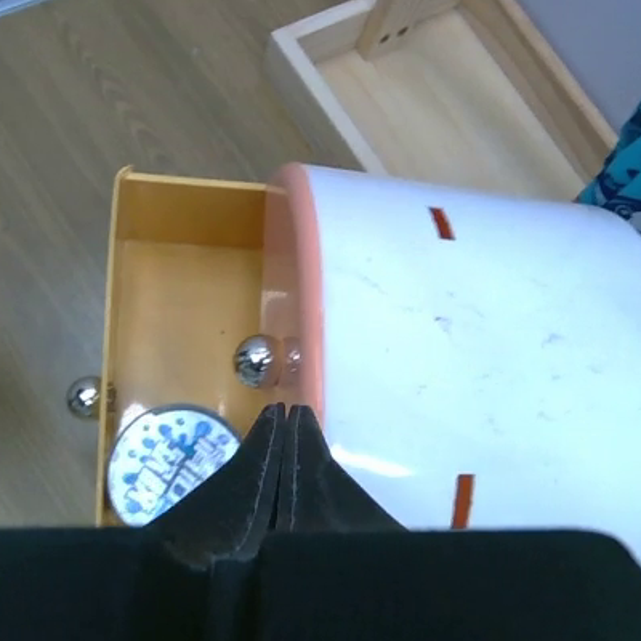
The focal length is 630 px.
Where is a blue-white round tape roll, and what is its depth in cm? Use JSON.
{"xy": [165, 454], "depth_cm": 28.3}
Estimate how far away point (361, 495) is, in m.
0.091
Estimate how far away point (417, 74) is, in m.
0.583
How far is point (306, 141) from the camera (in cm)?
54.3
